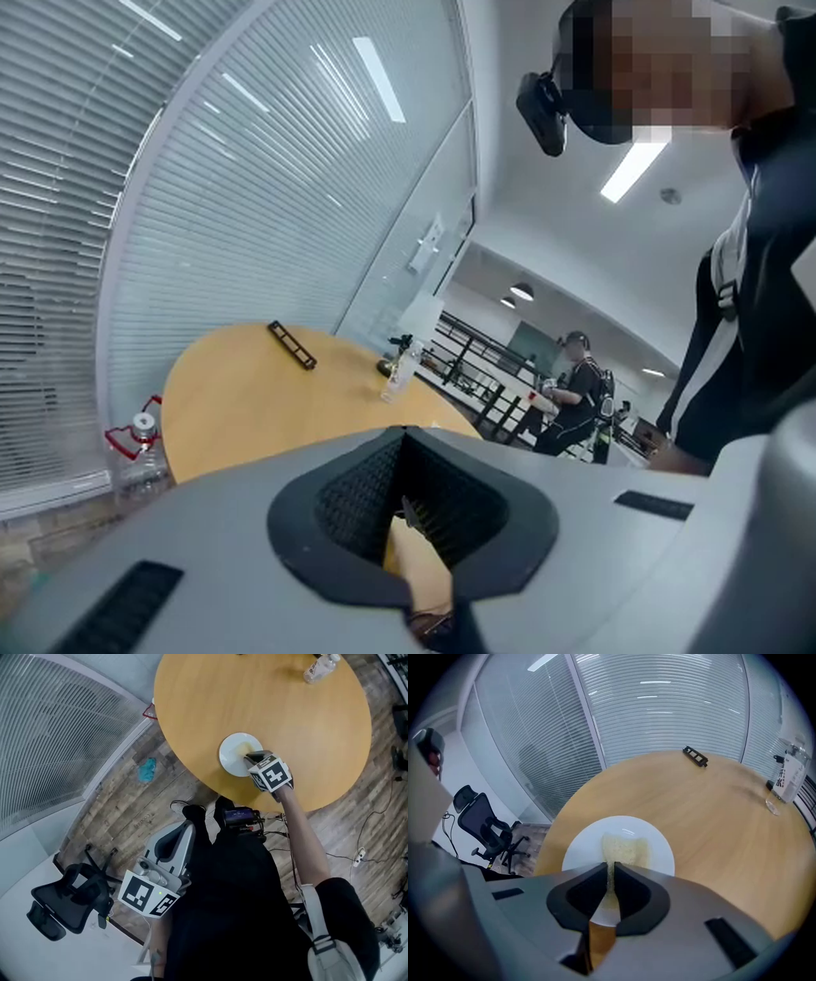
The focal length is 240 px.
1. Is the small black bar @ [290, 345] less than 42 cm out from the lens? Reply YES or NO.
NO
2. Is the distance from the camera to the point at [558, 306] greater than the distance to the point at [250, 268]? Reply YES or NO.
YES
3. Nearer to camera: the point at [565, 237], or the point at [370, 167]?
the point at [370, 167]
4. How far away from the viewer does the point at [204, 321] sit?
59.3 cm
